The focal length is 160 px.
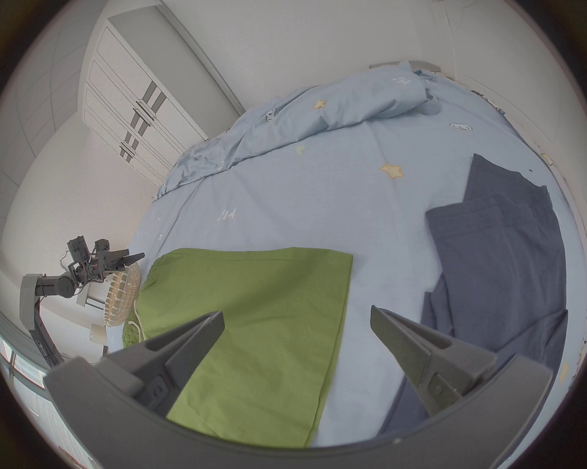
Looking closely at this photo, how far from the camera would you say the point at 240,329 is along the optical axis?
0.18m

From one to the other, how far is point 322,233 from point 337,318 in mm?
107

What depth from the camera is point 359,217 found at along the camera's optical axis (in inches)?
7.75

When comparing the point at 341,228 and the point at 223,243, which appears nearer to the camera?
the point at 341,228

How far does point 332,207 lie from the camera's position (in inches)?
8.81

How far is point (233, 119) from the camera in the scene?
3.945 ft

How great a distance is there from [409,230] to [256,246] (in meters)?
0.21

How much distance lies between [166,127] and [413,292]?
1.71m

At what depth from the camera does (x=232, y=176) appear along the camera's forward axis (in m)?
0.43

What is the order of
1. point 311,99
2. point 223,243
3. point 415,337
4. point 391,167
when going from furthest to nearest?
1. point 311,99
2. point 223,243
3. point 391,167
4. point 415,337

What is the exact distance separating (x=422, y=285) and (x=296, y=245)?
0.16 metres

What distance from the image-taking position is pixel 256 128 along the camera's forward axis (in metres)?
0.43

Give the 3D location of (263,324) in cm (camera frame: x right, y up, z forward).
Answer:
(-3.6, -11.0, 17.7)

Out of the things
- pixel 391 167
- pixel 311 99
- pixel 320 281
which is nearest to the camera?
pixel 320 281

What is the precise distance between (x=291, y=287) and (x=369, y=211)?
13.9 cm

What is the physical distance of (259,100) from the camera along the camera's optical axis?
3.732ft

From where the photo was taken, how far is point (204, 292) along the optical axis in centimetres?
22.4

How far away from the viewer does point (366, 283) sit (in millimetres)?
155

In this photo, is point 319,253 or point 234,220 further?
point 234,220

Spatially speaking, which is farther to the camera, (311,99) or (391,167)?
(311,99)

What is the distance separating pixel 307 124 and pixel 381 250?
35.7 cm

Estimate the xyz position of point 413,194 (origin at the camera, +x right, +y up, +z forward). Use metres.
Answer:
(0.161, 0.054, 0.176)

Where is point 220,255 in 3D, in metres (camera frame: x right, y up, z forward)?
(-0.127, -0.037, 0.265)
